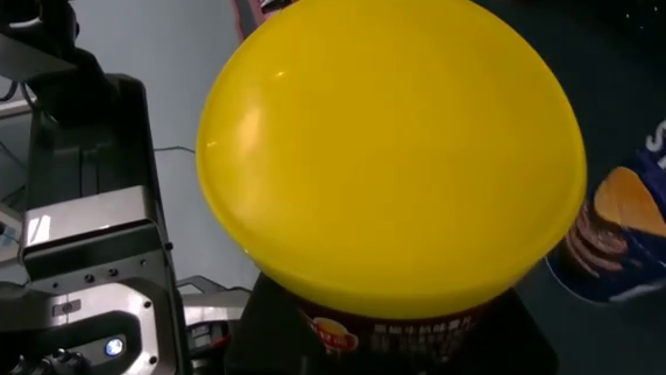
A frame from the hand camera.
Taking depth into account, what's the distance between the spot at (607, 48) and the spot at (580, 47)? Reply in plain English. Best guess: 2.6 centimeters.
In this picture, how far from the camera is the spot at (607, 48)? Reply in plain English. That's 38.6 centimeters.
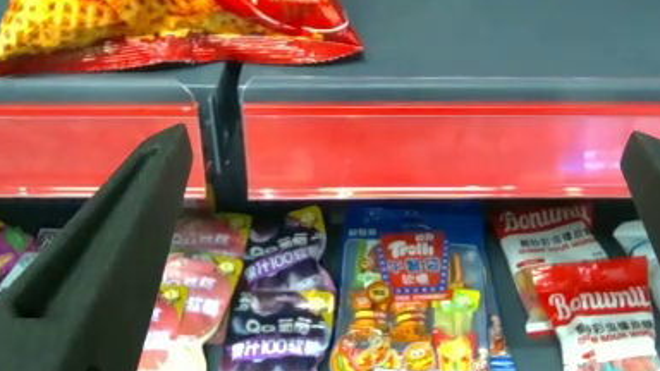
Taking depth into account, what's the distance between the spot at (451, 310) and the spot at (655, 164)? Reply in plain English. Best guess: 38.9 centimeters.
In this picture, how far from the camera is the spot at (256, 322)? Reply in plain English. That's 49.3 centimeters.
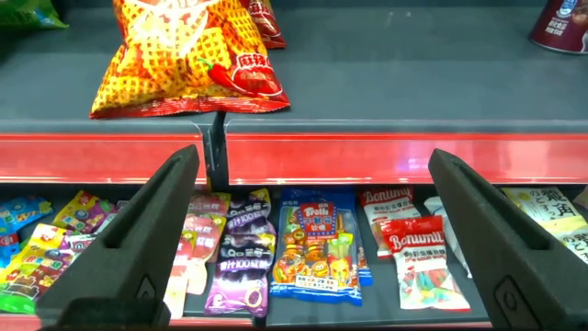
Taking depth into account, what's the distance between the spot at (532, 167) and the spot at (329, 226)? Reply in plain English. Best guess: 32.9 centimeters.
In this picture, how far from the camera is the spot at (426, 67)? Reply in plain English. That's 26.3 centimeters.
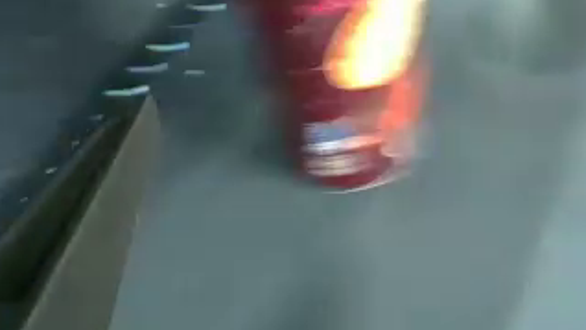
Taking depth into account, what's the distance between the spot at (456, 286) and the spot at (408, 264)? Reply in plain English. Best guess: 2.2 centimeters.
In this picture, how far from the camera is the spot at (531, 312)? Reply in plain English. That's 23.0 centimeters.
